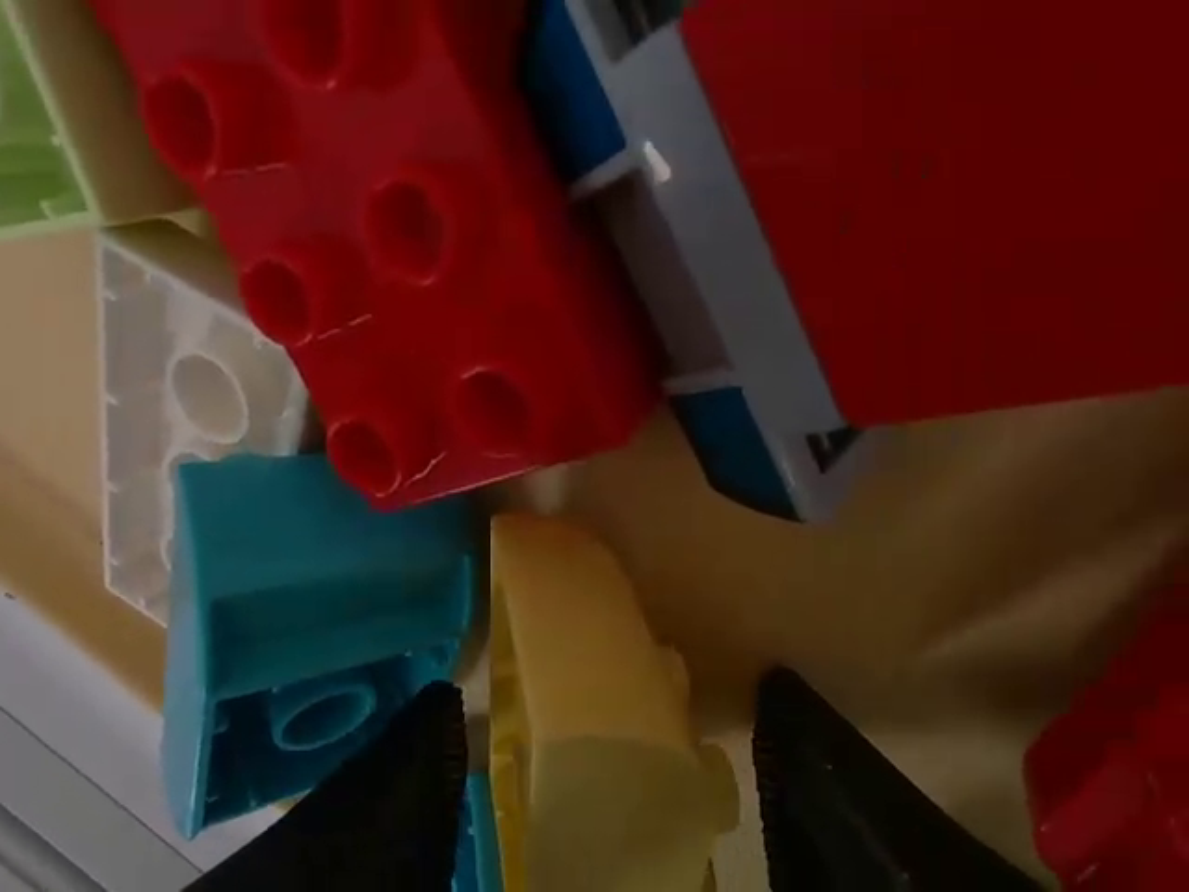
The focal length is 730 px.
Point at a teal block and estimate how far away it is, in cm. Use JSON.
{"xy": [318, 616], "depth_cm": 8.3}
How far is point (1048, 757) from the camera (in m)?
0.074
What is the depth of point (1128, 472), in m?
0.070
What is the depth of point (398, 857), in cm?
6.8
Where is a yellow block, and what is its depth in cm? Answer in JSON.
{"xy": [604, 746], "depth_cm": 6.9}
